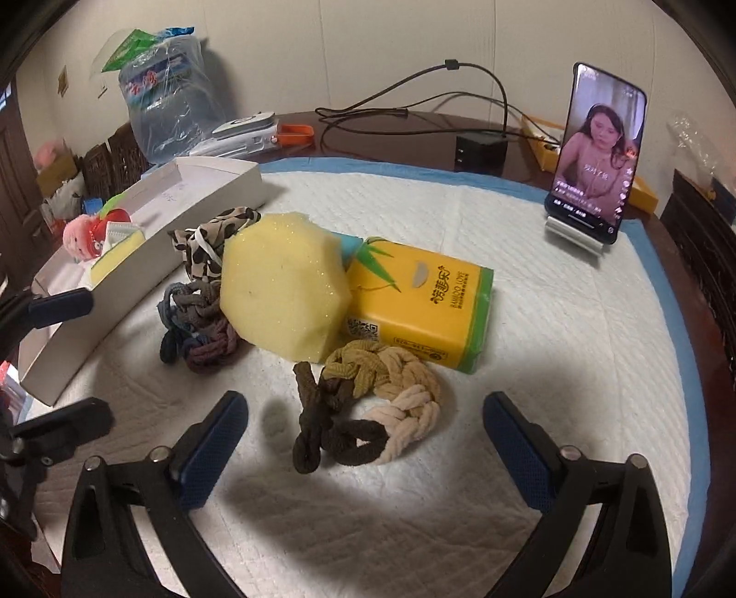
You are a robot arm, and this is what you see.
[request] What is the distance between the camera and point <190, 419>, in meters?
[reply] 0.120 m
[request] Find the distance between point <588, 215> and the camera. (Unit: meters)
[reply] 0.174 m
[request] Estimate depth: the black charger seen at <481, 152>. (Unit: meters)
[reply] 0.258 m
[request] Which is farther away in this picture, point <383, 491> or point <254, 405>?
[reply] point <254, 405>
